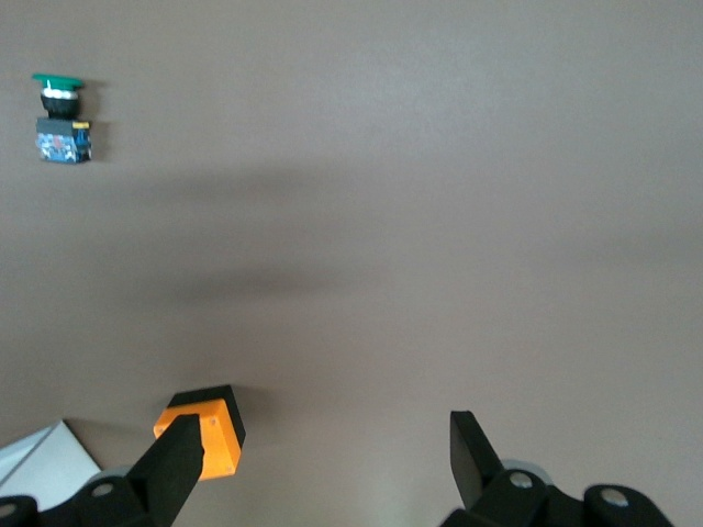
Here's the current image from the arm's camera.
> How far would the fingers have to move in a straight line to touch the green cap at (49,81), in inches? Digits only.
16.3
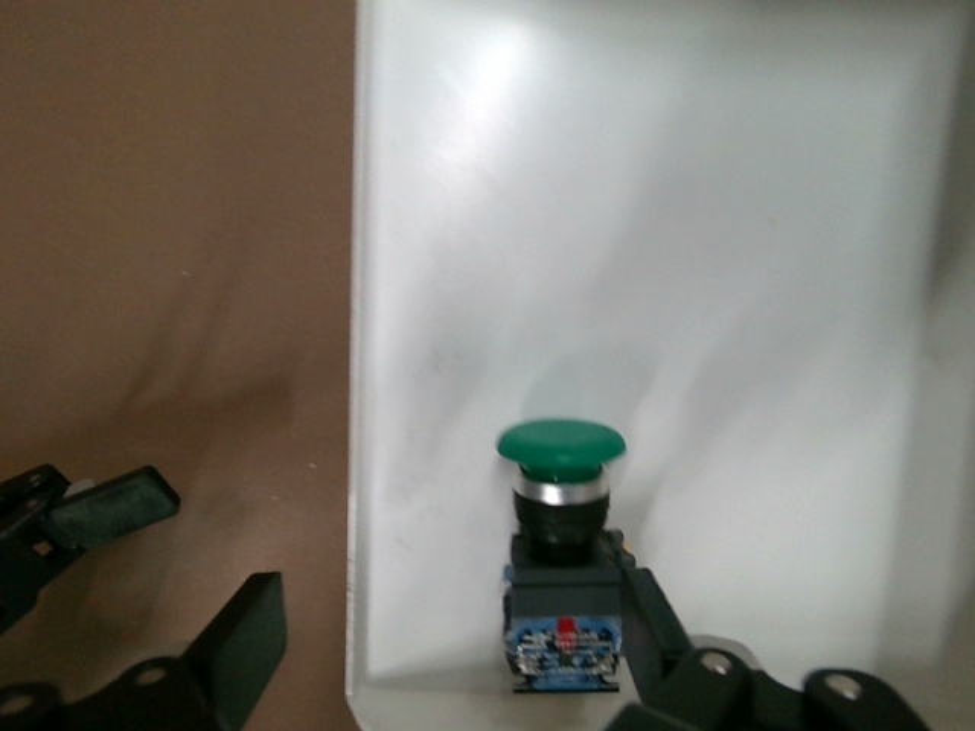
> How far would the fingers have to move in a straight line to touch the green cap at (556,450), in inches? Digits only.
1.9
